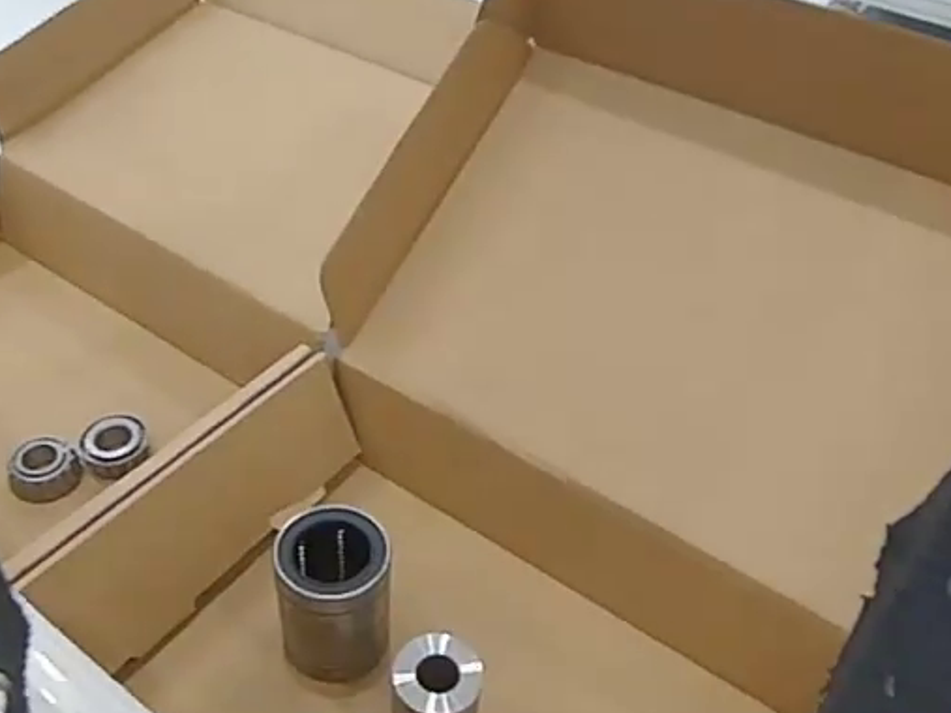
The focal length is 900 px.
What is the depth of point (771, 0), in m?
0.381
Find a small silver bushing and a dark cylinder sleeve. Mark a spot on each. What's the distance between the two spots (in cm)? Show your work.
Small silver bushing: at (441, 704), depth ≈ 35.8 cm
Dark cylinder sleeve: at (332, 595), depth ≈ 36.9 cm
Difference across the image ≈ 6.1 cm
Depth difference = 36.9 - 35.8 = 1.1 cm
Straight-line distance = sqrt(difference across the image^2 + depth difference^2) = sqrt(6.1^2 + 1.1^2) = 6.2 cm
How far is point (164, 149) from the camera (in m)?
0.591
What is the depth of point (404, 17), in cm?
60.3
